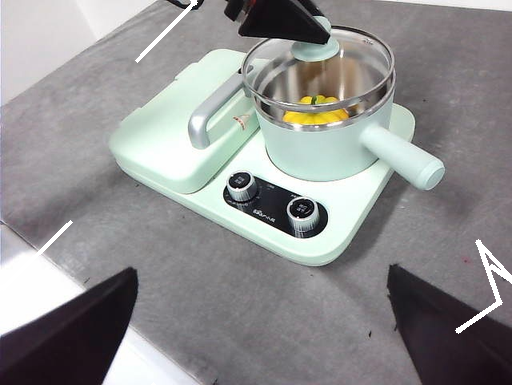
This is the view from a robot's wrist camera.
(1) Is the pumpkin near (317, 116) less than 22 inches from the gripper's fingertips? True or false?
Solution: True.
